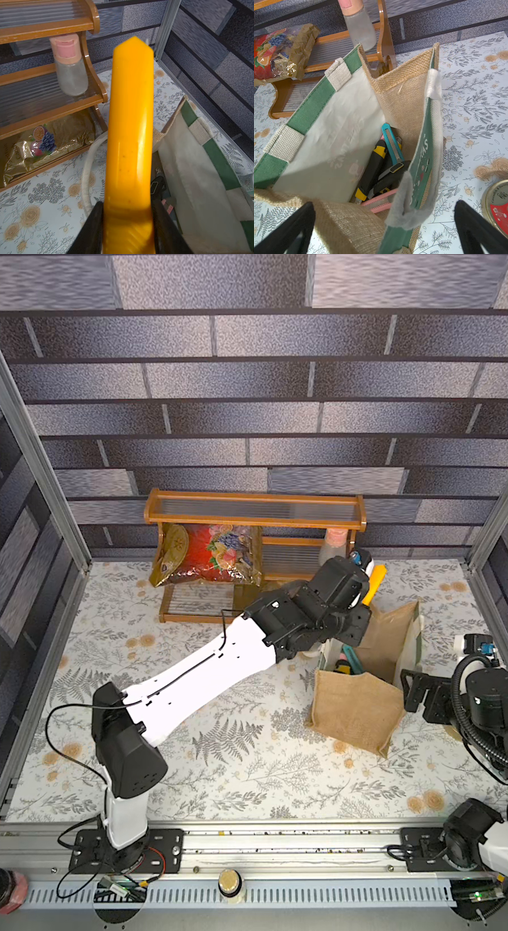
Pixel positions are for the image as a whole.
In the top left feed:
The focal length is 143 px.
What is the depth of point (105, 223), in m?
0.08
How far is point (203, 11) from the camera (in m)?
0.50
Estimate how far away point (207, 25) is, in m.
0.51
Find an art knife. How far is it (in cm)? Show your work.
Position in the image: (130, 131)
Edge pixels: (107, 145), (152, 145)
Apparent span = 152 - 107 = 45 px
Real span ~ 2.6 cm
Depth = focal length * real span / apparent span = 143 * 2.6 / 45 = 8.3 cm
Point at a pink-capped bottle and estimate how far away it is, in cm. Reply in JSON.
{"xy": [70, 67], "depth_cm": 26.9}
